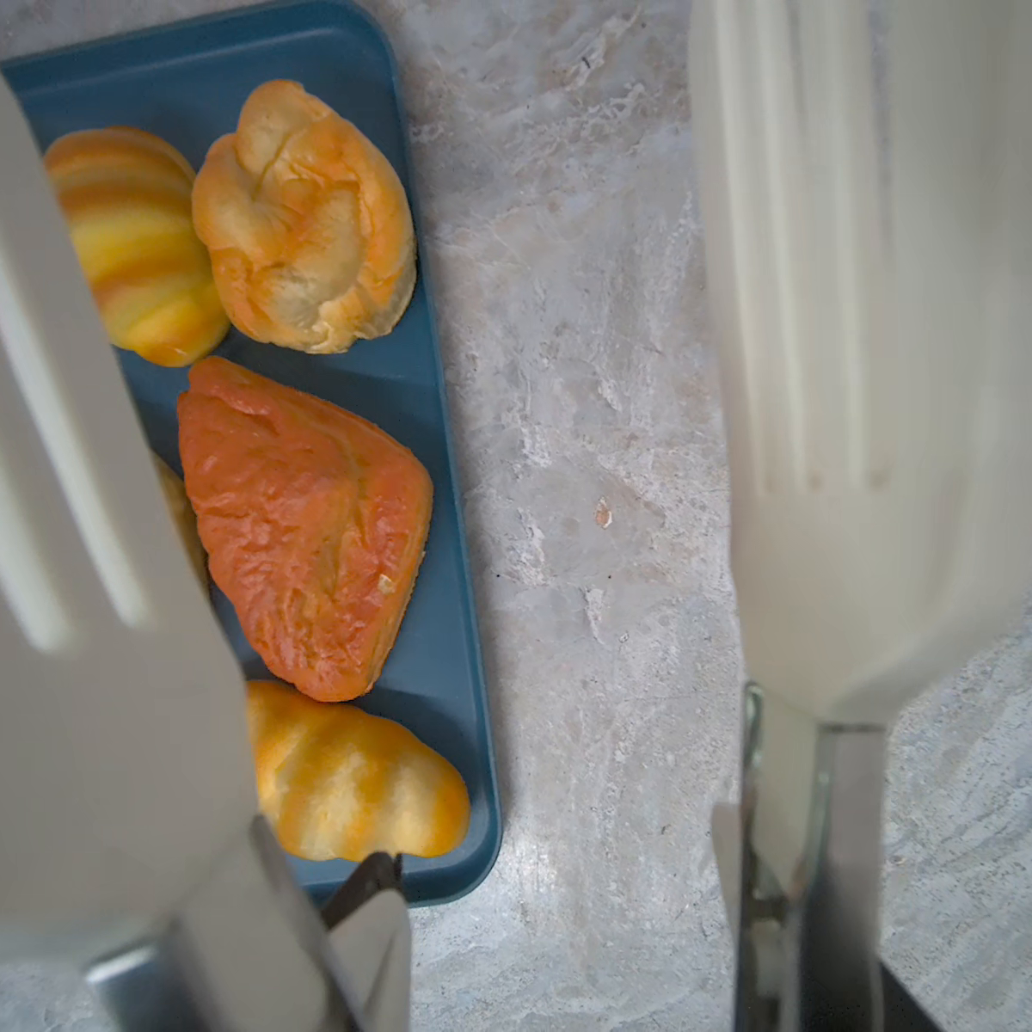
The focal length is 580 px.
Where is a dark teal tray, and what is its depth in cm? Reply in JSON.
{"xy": [168, 80], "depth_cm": 26.5}
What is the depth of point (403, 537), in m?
0.246
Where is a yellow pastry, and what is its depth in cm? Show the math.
Location: (299, 195)
Edge pixels: (210, 251), (399, 181)
Span in pixels = sqrt((399 - 210)**2 + (251 - 181)**2) = 202 px
Actual span ~ 7.8 cm
Distance = focal length * actual span / span in pixels = 580 * 7.8 / 202 = 22.4 cm
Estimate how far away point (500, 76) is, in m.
0.260
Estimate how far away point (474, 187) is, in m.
0.263
